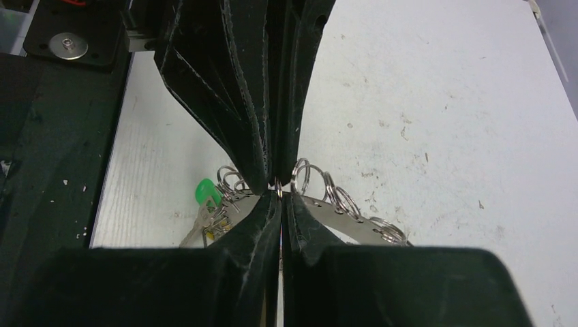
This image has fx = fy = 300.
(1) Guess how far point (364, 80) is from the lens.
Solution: ~38.4 centimeters
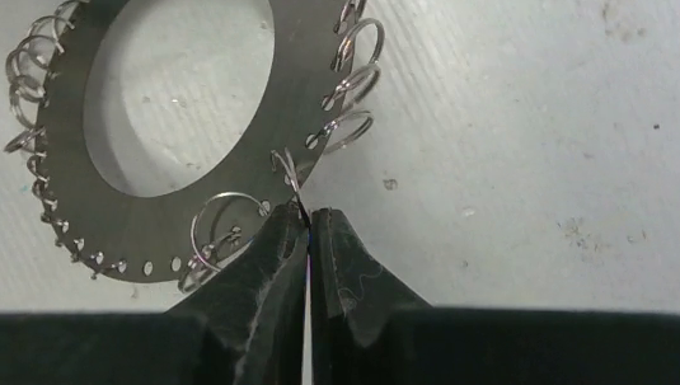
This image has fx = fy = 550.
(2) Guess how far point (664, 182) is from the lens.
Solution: ~21.8 centimeters
